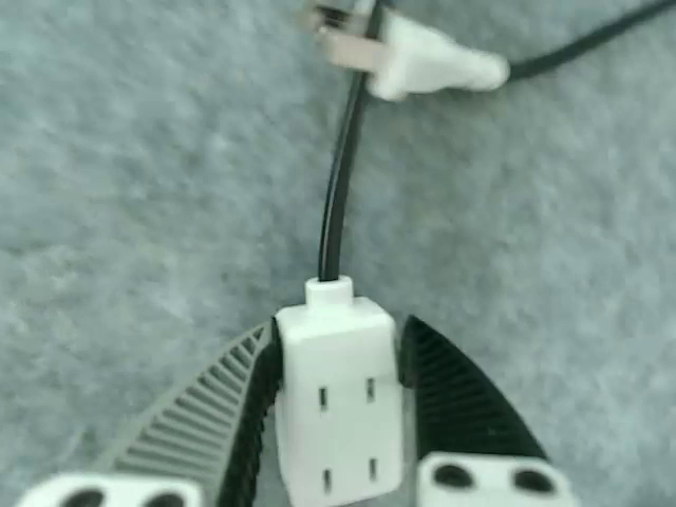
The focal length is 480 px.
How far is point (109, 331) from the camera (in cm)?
11.5
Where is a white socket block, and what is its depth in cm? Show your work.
Location: (339, 416)
Opposite edges: (279, 393), (401, 390)
Size in pixels = sqrt((401 - 279)^2 + (393 - 390)^2) = 122 px
True size: about 3.0 cm
Distance from the camera = focal length * true size / size in pixels = 480 * 3.0 / 122 = 11.8 cm
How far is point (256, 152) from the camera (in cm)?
11.6
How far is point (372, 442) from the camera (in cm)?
11.6
